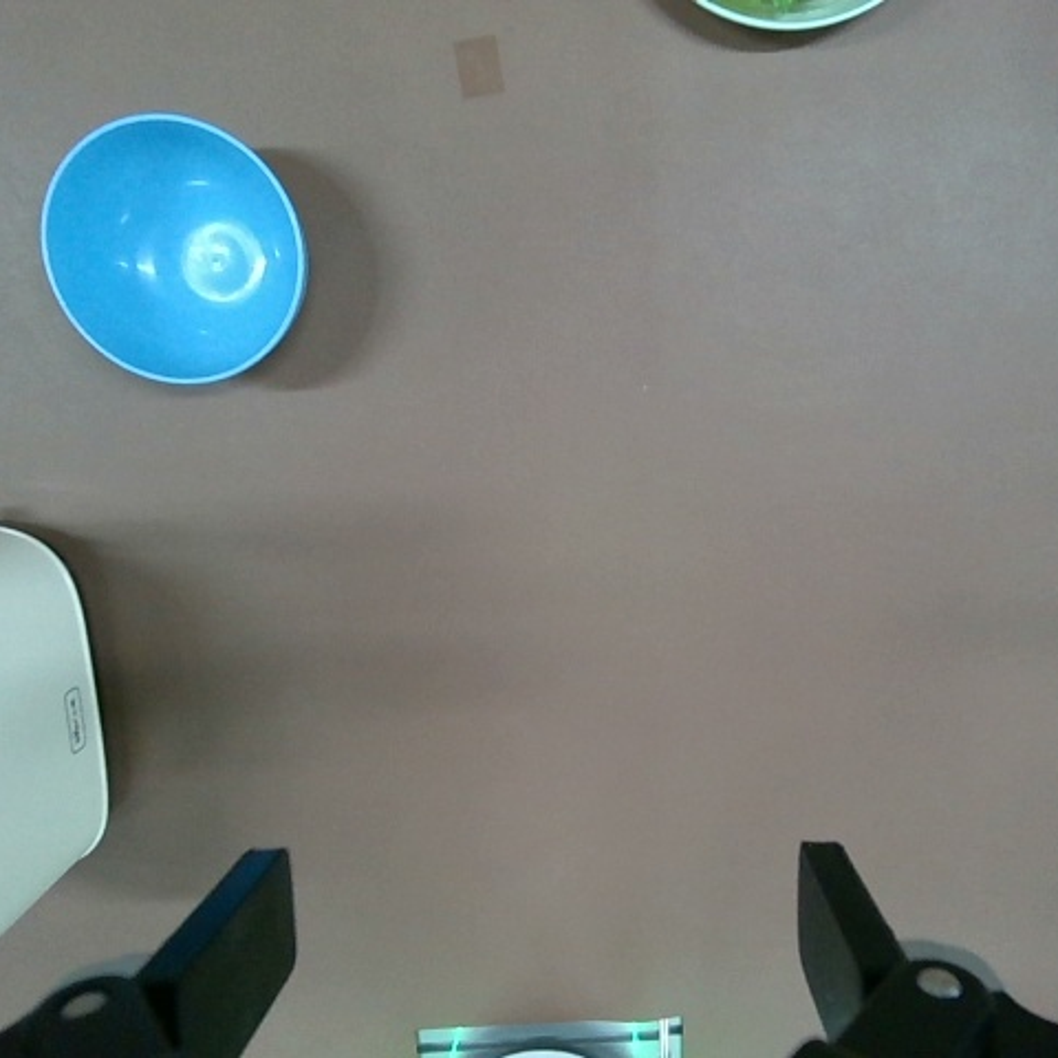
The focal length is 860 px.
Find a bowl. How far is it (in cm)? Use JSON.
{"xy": [173, 232], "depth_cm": 47.8}
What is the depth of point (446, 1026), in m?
0.618
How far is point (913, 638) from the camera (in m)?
0.558
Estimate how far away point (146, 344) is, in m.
0.471
